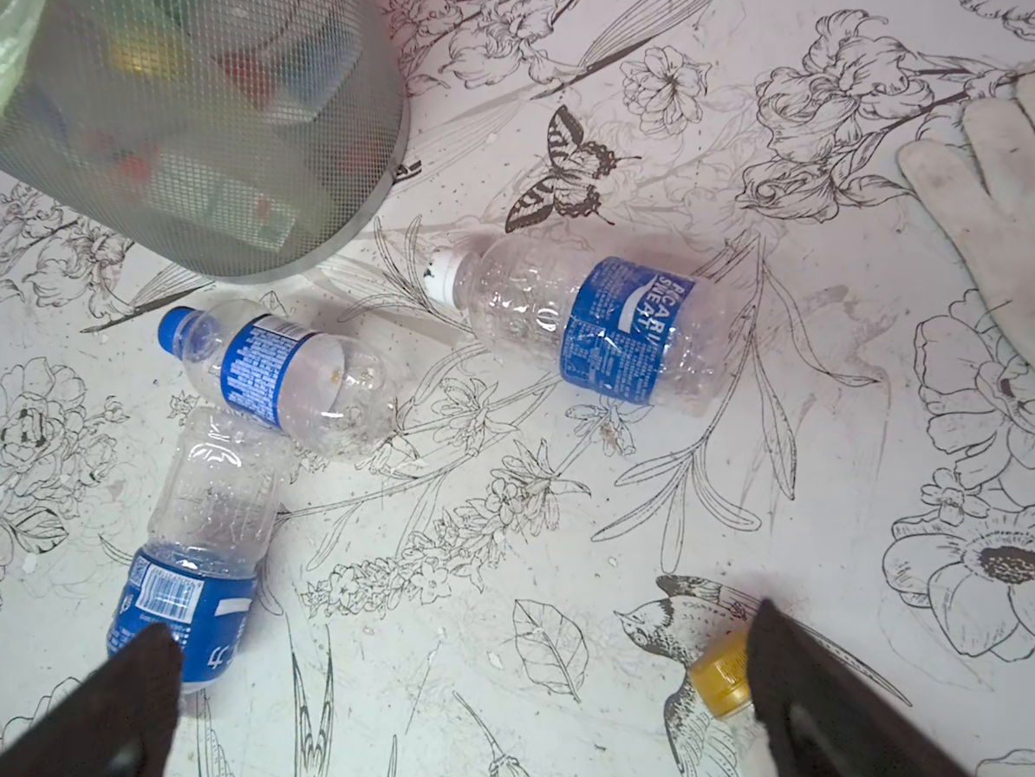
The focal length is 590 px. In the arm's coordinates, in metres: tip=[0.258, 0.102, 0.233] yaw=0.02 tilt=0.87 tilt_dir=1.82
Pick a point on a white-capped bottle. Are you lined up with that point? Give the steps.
White-capped bottle: pixel (626, 325)
Where the gripper would land if it went straight down: (584, 603)
Gap right in the image ≈ 0.032 m
Gap up in the image ≈ 0.113 m
Image right, in the arm's axes = (cos(yaw), sin(yaw)) = (cos(0.02), sin(0.02)) = (1.000, 0.020)
Image up, in the arm's axes = (-sin(yaw), cos(yaw)) = (-0.020, 1.000)
Move = gap right × image right + gap up × image up = 0.032 × (1.000, 0.020) + 0.113 × (-0.020, 1.000) = (0.030, 0.114) m
New position = tip + move = (0.258, 0.102) + (0.030, 0.114) = (0.288, 0.216) m
Length of the move = √(0.030² + 0.114²) = 0.118 m
Lined up (within 0.02 m)? 0.118 ≥ 0.02, so no
